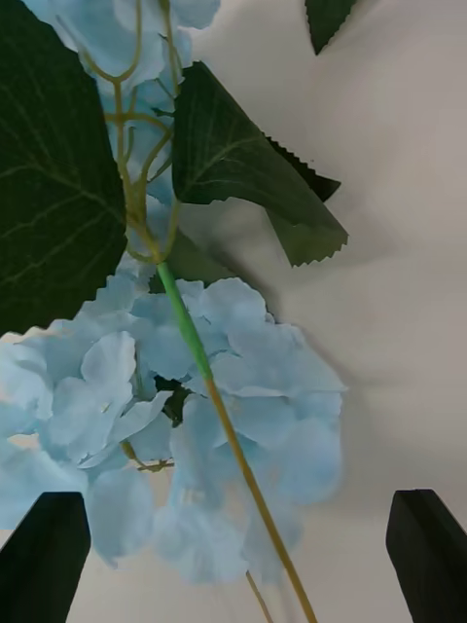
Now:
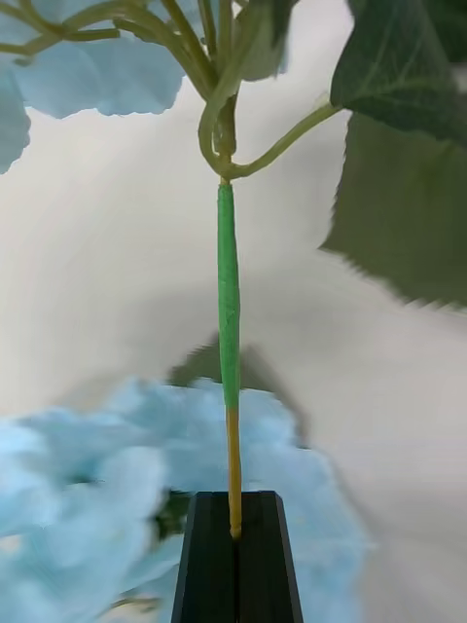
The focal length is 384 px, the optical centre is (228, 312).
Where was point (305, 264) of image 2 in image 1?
hidden
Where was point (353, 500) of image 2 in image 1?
[326, 355]
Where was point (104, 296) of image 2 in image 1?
hidden
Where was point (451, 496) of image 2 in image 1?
[411, 325]
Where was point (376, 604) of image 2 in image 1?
[364, 443]
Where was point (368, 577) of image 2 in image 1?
[353, 422]
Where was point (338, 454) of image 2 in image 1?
[303, 315]
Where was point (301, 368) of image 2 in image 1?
[253, 243]
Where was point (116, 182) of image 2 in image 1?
hidden
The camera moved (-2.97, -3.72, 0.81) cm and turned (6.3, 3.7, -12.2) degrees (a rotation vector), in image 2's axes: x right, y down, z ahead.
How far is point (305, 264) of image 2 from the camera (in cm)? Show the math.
Same point in image 1: hidden, so can't triangulate
Estimated depth ≈ 17.8 cm
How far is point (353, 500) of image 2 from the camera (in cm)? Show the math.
Same point in image 1: (326, 355)
Lens distortion: small
Corrected for the turn = (326, 355) rotated by (-6.3, -3.7, 12.2) degrees = (286, 415)
Parallax in y = 415 - 500 = -85 px
Pixels from centre = 415 - 312 = 103 px
Depth = (focal length · move down - pixels from centre · move ahead) / parallax = (384 · (-3.72) - 103 · 0.81) / (-85) = (-1428.48 - 83.43) / (-85) = -1511.91 / (-85) = 17.8 cm
